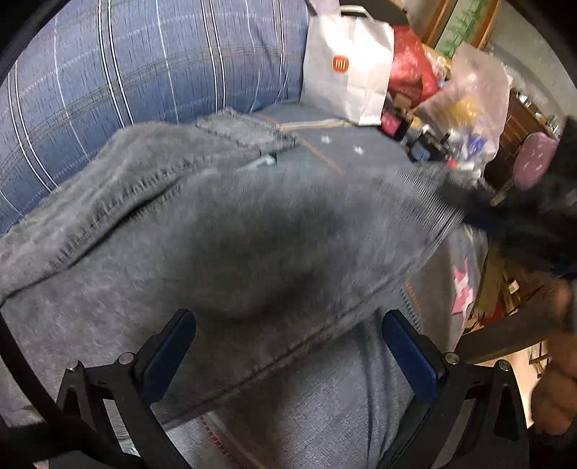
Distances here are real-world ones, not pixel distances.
the spot at pixel (x=432, y=355) to the spot at pixel (x=138, y=264) straight line	20.2 cm
lens-to-spot at pixel (x=138, y=264) distance	15.4 cm
sensor-to-spot at pixel (x=223, y=410) distance	11.8 cm
depth order the spot at pixel (x=432, y=355) vs the spot at pixel (x=384, y=130) - farther	the spot at pixel (x=384, y=130)
